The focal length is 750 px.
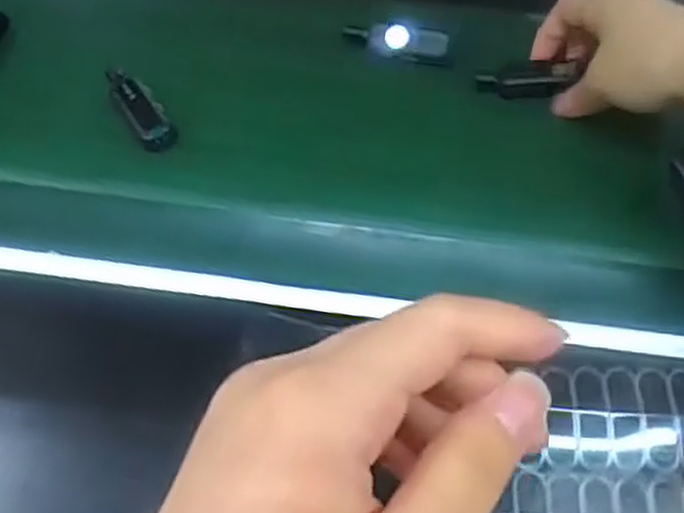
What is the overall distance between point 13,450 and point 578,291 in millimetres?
249

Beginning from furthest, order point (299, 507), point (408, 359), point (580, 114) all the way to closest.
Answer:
point (580, 114) > point (408, 359) > point (299, 507)

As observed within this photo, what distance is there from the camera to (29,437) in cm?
33.2

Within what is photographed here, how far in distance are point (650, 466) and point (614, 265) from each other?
89mm

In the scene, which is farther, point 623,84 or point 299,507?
point 623,84

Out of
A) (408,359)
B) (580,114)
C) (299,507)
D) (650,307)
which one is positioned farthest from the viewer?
(580,114)

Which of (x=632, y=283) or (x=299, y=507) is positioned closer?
(x=299, y=507)

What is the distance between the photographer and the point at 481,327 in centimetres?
16.6

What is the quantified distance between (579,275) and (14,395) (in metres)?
0.252

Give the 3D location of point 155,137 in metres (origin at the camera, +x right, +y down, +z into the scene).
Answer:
(-0.093, -0.061, 0.384)

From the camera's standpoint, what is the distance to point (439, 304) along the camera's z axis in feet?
0.528

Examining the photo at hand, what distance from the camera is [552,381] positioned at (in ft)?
1.011

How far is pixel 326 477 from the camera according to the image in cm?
13.6

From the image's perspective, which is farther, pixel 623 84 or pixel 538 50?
pixel 538 50

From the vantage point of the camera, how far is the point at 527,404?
6.40 inches

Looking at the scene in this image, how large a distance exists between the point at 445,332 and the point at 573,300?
7.11 inches

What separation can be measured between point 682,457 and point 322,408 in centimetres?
21.2

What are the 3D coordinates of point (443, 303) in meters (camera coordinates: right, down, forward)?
(0.022, 0.010, 0.161)

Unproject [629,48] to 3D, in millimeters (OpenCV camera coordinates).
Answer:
(123, -89, 311)

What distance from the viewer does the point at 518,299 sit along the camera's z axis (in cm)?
32.5

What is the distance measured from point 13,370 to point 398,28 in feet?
0.819

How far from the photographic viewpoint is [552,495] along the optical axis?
0.293m

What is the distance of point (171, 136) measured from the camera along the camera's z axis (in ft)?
1.273
